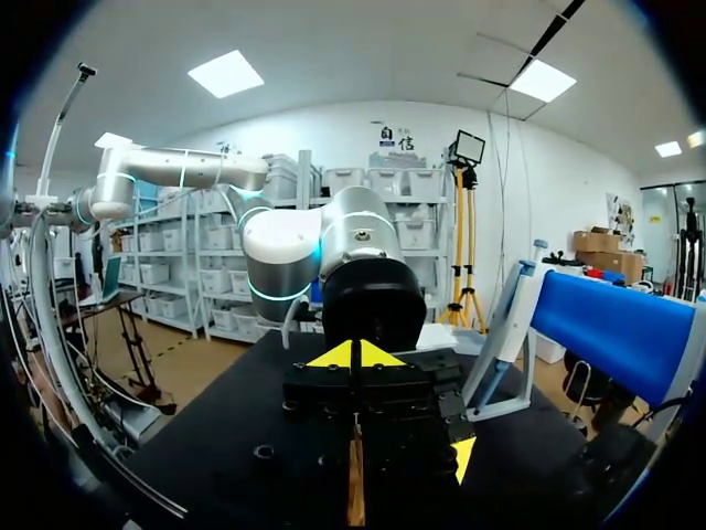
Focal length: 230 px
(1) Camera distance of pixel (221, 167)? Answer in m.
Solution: 0.49 metres.
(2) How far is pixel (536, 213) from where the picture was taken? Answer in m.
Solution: 2.16 metres.
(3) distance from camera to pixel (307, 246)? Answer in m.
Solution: 0.28 metres.
